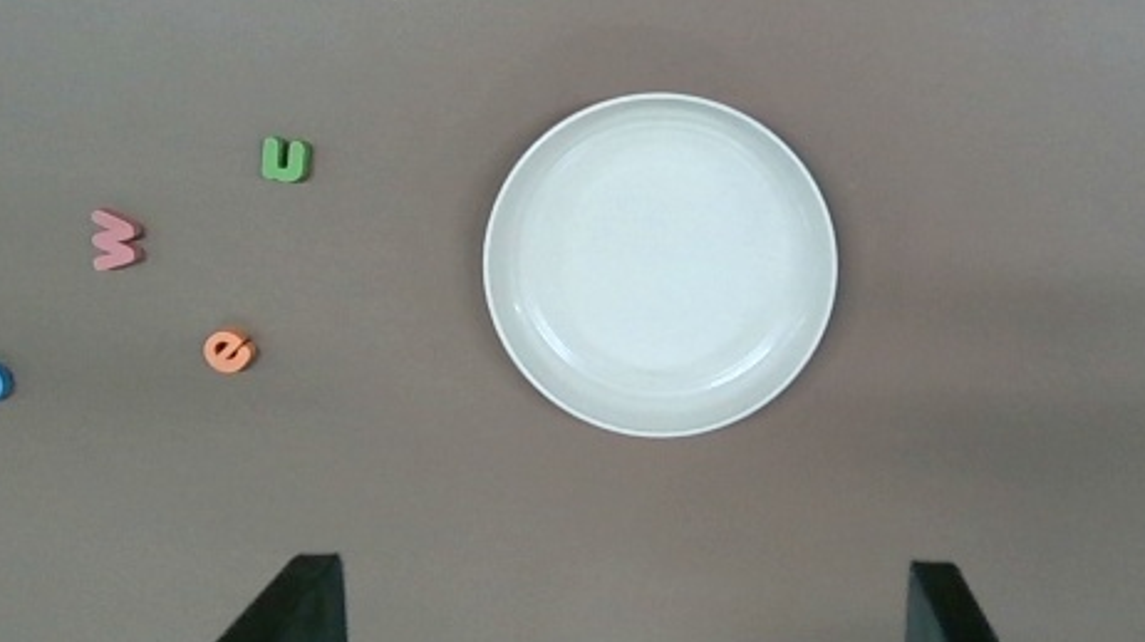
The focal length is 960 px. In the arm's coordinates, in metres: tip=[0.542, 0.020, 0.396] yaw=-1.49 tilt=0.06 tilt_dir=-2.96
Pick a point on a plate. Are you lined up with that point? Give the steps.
Plate: at (660, 266)
Where the gripper would land: (667, 219)
Error right in the image ≈ -0.005 m
Error up in the image ≈ -0.028 m
Image right, in the arm's axes = (cos(yaw), sin(yaw)) = (cos(-1.49), sin(-1.49)) = (0.081, -0.997)
Image up, in the arm's axes = (-sin(yaw), cos(yaw)) = (0.997, 0.081)
Move = error right × image right + error up × image up = -0.005 × (0.081, -0.997) + (-0.028) × (0.997, 0.081) = (-0.028, 0.003) m
New position = tip + move = (0.542, 0.020) + (-0.028, 0.003) = (0.514, 0.023) m
Length of the move = √((-0.028)² + 0.003²) = 0.028 m
Lined up (within 0.02 m)? 0.028 ≥ 0.02, so no
